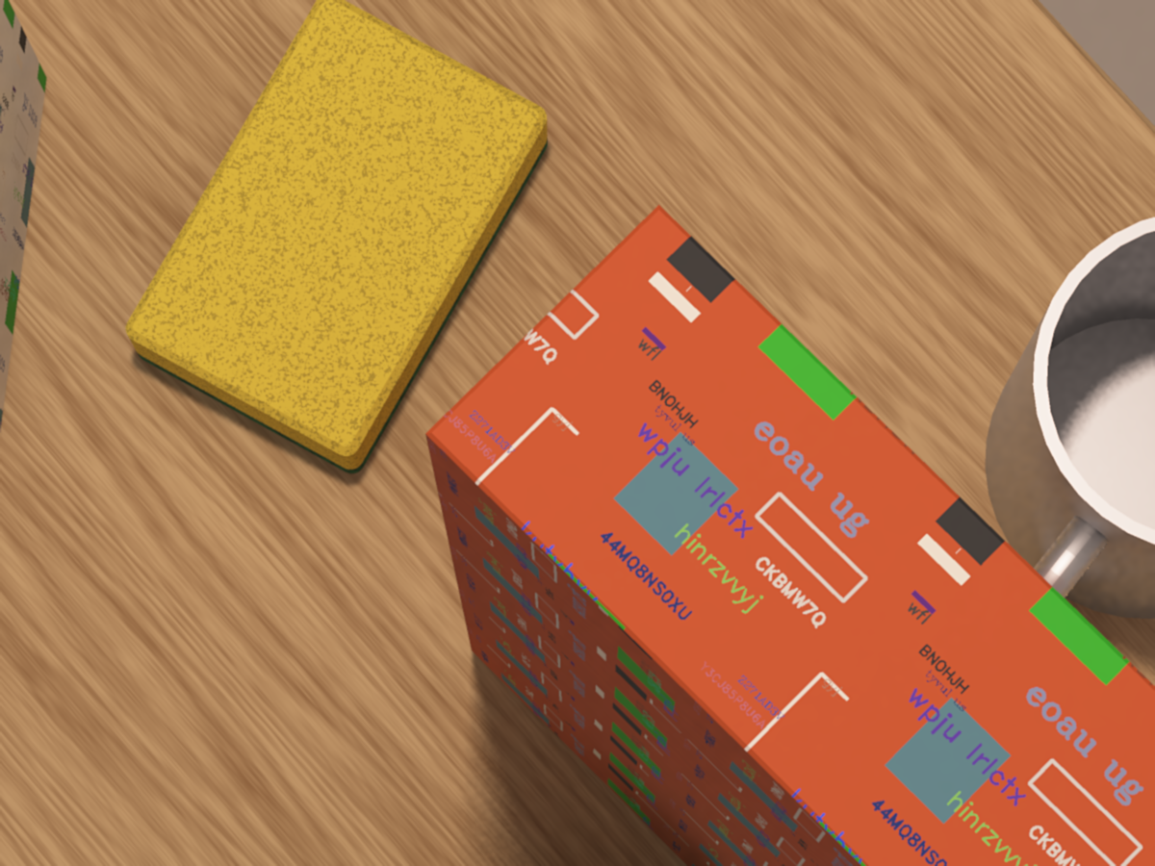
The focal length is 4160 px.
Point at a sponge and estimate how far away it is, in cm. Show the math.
Pixel: (339, 233)
Edges: (236, 411), (441, 53)
Size in the image = √((441 − 236)² + (411 − 53)²) = 413 px
Actual size ≈ 10.4 cm
Distance = focal length × actual size / size in the image = 4160 × 10.4 / 413 = 104.8 cm
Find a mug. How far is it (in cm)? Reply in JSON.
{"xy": [1090, 431], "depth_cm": 105.5}
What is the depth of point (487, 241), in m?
1.056
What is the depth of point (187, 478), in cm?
105.7
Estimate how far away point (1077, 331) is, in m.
1.056
